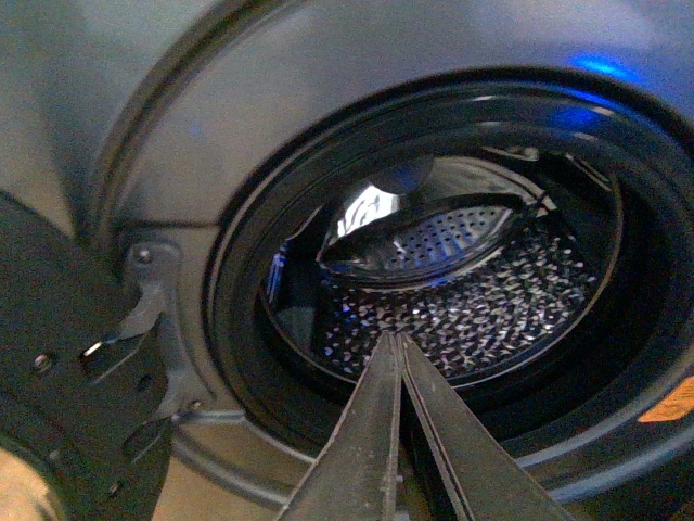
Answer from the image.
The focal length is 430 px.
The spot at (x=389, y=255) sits 81.0cm from the camera.
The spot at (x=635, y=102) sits 22.2cm from the camera.
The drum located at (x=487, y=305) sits 72.3cm from the camera.
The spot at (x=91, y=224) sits 24.1cm from the camera.
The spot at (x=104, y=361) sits 24.9cm from the camera.
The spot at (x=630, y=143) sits 23.3cm from the camera.
